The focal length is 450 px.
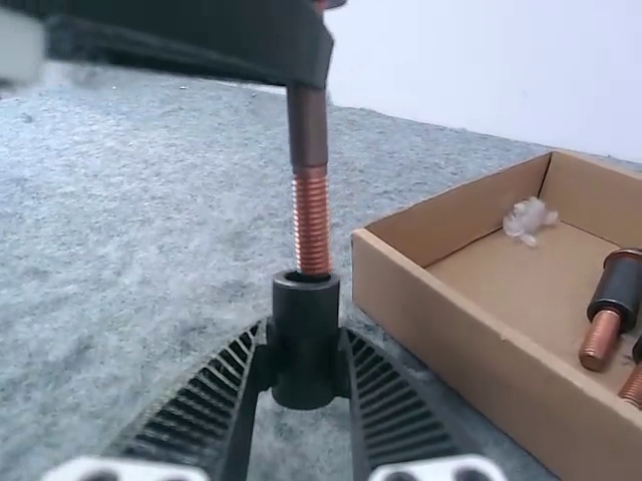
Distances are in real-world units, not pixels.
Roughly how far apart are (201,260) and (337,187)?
121mm

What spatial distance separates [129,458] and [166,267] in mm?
163

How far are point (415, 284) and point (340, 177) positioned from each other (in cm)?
19.0

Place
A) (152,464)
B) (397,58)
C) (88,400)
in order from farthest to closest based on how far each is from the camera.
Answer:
(397,58) > (88,400) > (152,464)

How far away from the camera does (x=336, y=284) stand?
0.112 m

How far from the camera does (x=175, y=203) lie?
28.5cm

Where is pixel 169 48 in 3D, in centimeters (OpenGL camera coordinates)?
(-3.2, 3.8, -8.9)

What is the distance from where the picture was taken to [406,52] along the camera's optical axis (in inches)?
17.35

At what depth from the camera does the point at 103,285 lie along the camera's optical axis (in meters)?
0.215

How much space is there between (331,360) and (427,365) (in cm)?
6.5

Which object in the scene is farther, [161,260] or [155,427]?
[161,260]

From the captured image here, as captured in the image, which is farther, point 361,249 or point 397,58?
point 397,58

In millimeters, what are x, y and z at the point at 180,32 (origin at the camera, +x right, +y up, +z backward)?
(-29, 41, -88)

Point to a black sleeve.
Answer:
(304, 336)

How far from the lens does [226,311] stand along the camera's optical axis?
0.651 ft

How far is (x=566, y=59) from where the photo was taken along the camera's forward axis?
1.206ft

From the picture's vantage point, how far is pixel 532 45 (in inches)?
14.86

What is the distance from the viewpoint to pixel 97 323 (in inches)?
7.54
